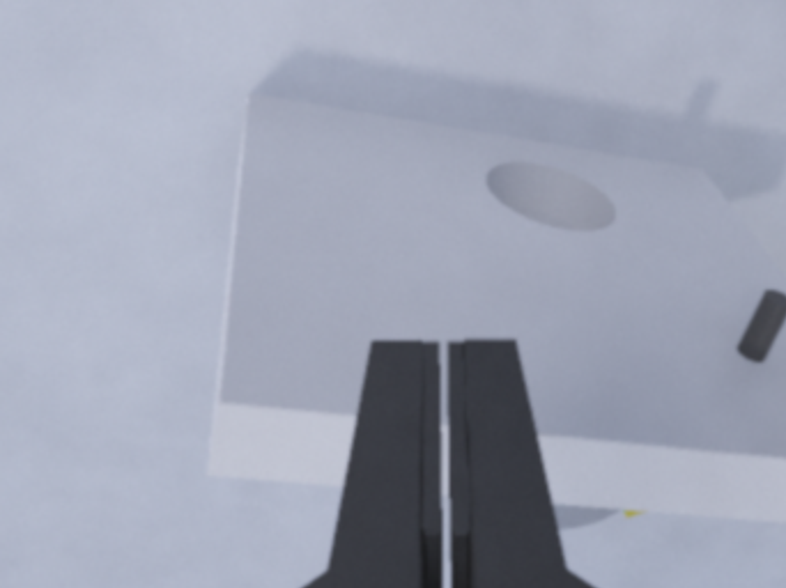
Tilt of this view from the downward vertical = 36°
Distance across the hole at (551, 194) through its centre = 54 mm
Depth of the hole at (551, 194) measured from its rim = 22 mm
